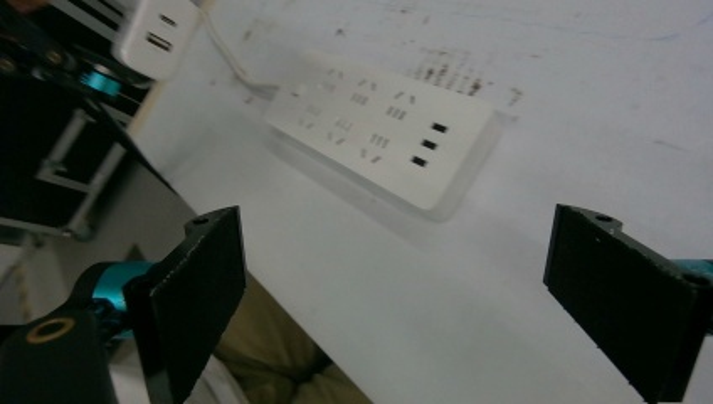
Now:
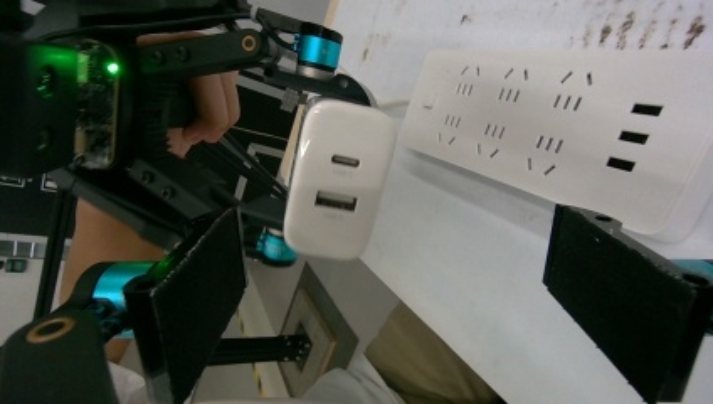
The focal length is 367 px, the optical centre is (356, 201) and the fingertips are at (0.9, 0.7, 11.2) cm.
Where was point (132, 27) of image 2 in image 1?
out of view
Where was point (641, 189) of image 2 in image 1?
[428, 180]
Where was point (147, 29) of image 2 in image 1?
out of view
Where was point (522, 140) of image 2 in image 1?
[361, 135]
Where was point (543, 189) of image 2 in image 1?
[369, 174]
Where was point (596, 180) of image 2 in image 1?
[403, 171]
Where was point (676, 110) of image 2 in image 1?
[455, 132]
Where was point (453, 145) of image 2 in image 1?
[310, 130]
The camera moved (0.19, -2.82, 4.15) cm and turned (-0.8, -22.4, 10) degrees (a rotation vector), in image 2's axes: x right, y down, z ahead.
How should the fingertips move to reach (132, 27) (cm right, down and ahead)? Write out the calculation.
Same point in image 1: out of view, so can't triangulate
Depth ≈ 13.1 cm
Right of the camera = (x − centre x) × depth / focal length = (132 − 356) × 13.1 / 367 = -8.0 cm
Down from the camera = (y − centre y) × depth / focal length = (27 − 201) × 13.1 / 367 = -6.2 cm
From the fingertips = (right, down, depth) − fingertips = (-8.0, -6.2, 13.1) − (0.9, 0.7, 11.2) = (-8.9, -6.9, 1.9) cm
Between the fingers? no
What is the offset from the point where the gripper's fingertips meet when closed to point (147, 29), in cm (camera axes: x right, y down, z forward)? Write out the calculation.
Same point in image 1: out of view, so can't triangulate
Depth ≈ 13.3 cm
Right of the camera = (x − centre x) × depth / focal length = (147 − 356) × 13.3 / 367 = -7.6 cm
Down from the camera = (y − centre y) × depth / focal length = (29 − 201) × 13.3 / 367 = -6.2 cm
From the fingertips = (right, down, depth) − fingertips = (-7.6, -6.2, 13.3) − (0.9, 0.7, 11.2) = (-8.5, -6.9, 2.1) cm
Between the fingers? no
